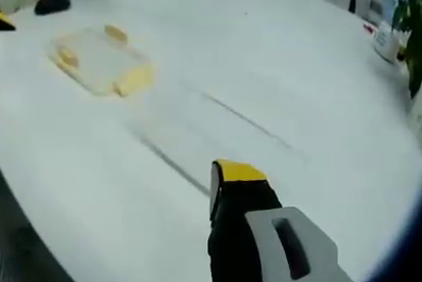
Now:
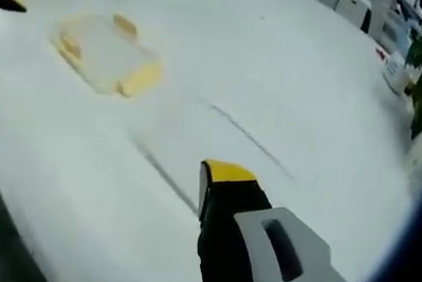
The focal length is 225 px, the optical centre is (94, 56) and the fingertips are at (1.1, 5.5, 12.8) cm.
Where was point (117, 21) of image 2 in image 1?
[108, 31]
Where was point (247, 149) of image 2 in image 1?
[246, 132]
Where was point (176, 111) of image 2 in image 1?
[173, 104]
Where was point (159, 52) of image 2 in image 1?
[151, 54]
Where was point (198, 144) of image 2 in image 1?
[199, 131]
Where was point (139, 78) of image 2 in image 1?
[133, 79]
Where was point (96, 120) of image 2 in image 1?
[97, 120]
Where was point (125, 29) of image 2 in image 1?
[116, 37]
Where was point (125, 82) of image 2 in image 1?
[121, 83]
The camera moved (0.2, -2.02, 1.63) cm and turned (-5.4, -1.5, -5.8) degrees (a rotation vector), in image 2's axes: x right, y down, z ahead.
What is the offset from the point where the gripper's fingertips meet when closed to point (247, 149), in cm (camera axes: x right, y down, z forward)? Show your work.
Match in image 1: (246, 132)
Lens distortion: too large to triangulate
Estimated depth ≈ 18.9 cm
Right of the camera ≈ 16.6 cm
Down from the camera ≈ 10.1 cm
Offset = (right, down, depth) − fingertips = (16.6, 10.1, 18.9) − (1.1, 5.5, 12.8) = (15.5, 4.6, 6.1) cm
If I closed now, would that point be between the fingertips? no
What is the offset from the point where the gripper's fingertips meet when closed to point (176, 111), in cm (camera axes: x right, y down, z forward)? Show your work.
Match in image 1: (173, 104)
Lens distortion: small
With the camera's turn undone = (173, 104) rotated by (5.4, 1.5, 5.8) degrees = (174, 90)
Shift in y = 90 − 111 = -21 px
Pixels from centre = 90 − 56 = 34 px
Depth = (focal length × move down − pixels from centre × move ahead) ÷ shift = (225 × (-2.02) − 34 × 1.63) ÷ (-21) = (-454.5 − 55.42) ÷ (-21) = -509.92 ÷ (-21) = 24.3 cm
Right of the camera ≈ 9.4 cm
Down from the camera ≈ 6.3 cm
Offset = (right, down, depth) − fingertips = (9.4, 6.3, 24.3) − (1.1, 5.5, 12.8) = (8.3, 0.8, 11.5) cm
If I closed now, would that point be between the fingertips? no
